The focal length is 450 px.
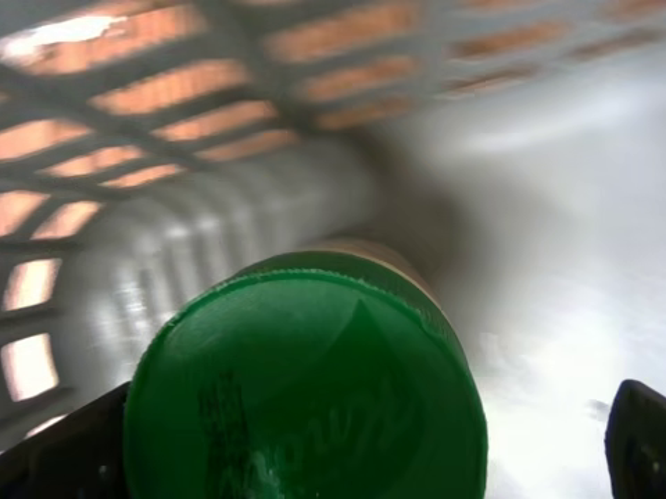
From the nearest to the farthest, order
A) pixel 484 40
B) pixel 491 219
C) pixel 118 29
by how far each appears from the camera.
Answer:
1. pixel 118 29
2. pixel 484 40
3. pixel 491 219

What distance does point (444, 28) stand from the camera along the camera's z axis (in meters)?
0.093

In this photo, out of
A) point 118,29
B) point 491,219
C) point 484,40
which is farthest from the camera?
point 491,219

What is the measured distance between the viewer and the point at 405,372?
0.236 ft

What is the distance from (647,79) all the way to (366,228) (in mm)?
105

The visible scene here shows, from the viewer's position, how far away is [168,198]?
6.30 inches

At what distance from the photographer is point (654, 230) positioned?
0.148 meters

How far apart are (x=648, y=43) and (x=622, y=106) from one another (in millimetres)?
23

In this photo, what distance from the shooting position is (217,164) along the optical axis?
146 mm

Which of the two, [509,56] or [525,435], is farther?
[525,435]

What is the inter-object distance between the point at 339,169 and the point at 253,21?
0.084 m

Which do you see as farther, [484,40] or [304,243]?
[304,243]

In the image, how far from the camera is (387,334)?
0.071 meters

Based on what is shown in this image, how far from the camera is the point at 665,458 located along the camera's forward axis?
0.233ft

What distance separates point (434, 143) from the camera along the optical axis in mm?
153

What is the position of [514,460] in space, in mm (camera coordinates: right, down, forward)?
(66, 77, 159)

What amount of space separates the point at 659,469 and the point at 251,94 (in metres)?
0.107

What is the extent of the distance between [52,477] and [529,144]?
0.504 feet

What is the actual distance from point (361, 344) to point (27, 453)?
5.3cm

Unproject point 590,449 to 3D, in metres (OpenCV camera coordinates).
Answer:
(0.092, 0.072, 0.155)

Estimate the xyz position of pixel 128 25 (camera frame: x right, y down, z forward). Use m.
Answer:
(-0.031, -0.034, 0.069)

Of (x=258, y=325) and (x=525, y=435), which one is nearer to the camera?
(x=258, y=325)

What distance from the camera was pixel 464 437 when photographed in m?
0.072
